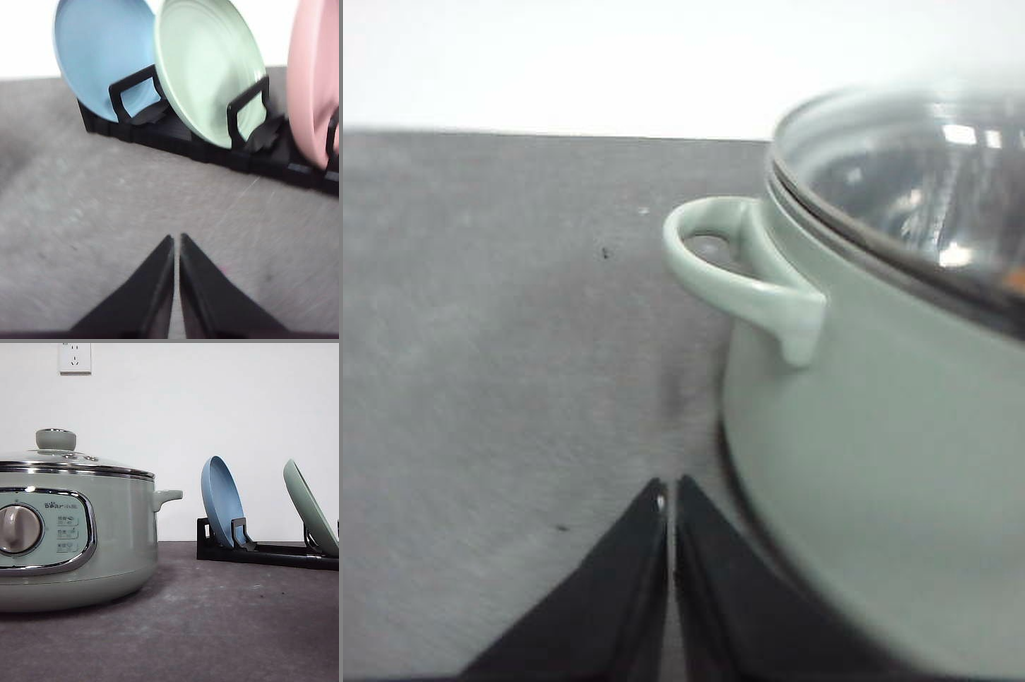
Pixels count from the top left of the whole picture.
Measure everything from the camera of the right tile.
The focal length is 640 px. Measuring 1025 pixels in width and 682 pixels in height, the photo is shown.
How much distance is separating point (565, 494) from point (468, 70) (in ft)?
1.794

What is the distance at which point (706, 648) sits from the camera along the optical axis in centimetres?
8.3

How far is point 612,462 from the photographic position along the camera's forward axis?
0.296m

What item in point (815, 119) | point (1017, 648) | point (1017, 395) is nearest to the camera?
point (1017, 395)

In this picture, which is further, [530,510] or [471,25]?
[471,25]

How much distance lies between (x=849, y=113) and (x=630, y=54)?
45.3cm

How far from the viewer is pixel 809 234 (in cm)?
18.5

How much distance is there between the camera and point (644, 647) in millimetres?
87

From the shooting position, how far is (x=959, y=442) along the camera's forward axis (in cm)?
16.0

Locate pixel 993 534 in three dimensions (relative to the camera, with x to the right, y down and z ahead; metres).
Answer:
(0.077, 0.048, 0.162)

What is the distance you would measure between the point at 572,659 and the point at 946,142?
30.2 centimetres

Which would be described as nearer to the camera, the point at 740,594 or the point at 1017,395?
the point at 740,594

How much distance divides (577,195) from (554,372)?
0.266 m

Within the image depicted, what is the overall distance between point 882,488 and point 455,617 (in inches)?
6.07

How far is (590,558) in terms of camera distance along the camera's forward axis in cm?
9.4

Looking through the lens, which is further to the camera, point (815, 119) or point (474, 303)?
point (474, 303)

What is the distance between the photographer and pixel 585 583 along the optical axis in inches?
3.42

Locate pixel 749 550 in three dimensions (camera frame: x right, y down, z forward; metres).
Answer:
(0.010, 0.031, 0.097)

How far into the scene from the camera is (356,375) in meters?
0.338

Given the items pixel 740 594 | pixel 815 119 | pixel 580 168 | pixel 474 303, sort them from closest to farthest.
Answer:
1. pixel 740 594
2. pixel 815 119
3. pixel 474 303
4. pixel 580 168

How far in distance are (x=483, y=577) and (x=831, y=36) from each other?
63.3cm

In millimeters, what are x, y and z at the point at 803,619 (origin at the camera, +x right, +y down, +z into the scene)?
(15, 34, 79)

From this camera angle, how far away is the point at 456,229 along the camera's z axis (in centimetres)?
49.6
